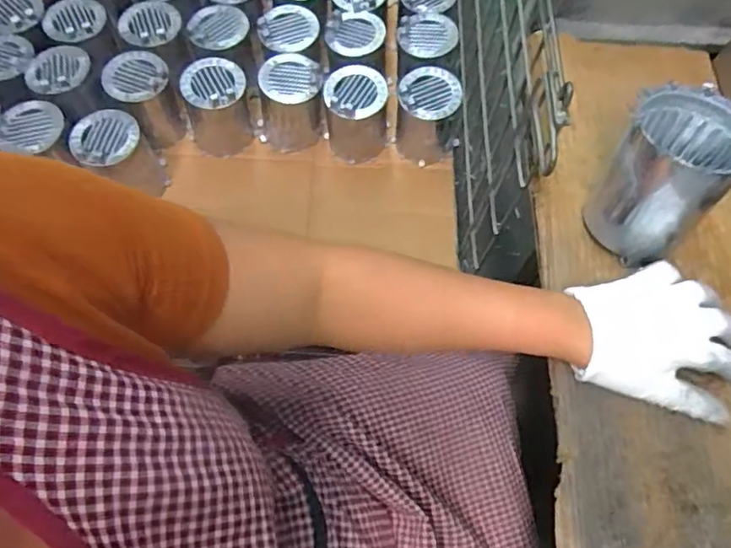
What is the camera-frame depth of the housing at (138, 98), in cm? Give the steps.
Edges: (114, 56), (185, 135)
Actual size parallel to the image plane ≈ 15.4 cm
Size in pixels = √((185 - 114)² + (135 - 56)²) = 106 px
Focal length ≈ 580 px
Depth = focal length × actual size / size in pixels = 580 × 15.4 / 106 = 84.3 cm
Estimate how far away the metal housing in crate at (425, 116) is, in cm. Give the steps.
Edges: (431, 66), (428, 164)
Actual size parallel to the image plane ≈ 14.6 cm
Size in pixels = √((431 - 428)² + (164 - 66)²) = 98 px
Depth = focal length × actual size / size in pixels = 580 × 14.6 / 98 = 86.4 cm
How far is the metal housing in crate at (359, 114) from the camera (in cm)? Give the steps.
Edges: (355, 64), (355, 163)
Actual size parallel to the image plane ≈ 14.7 cm
Size in pixels = 163 - 64 = 99 px
Depth = focal length × actual size / size in pixels = 580 × 14.7 / 99 = 86.1 cm
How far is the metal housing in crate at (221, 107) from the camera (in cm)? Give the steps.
Edges: (205, 58), (233, 155)
Actual size parallel to the image plane ≈ 14.6 cm
Size in pixels = √((233 - 205)² + (155 - 58)²) = 101 px
Depth = focal length × actual size / size in pixels = 580 × 14.6 / 101 = 83.8 cm
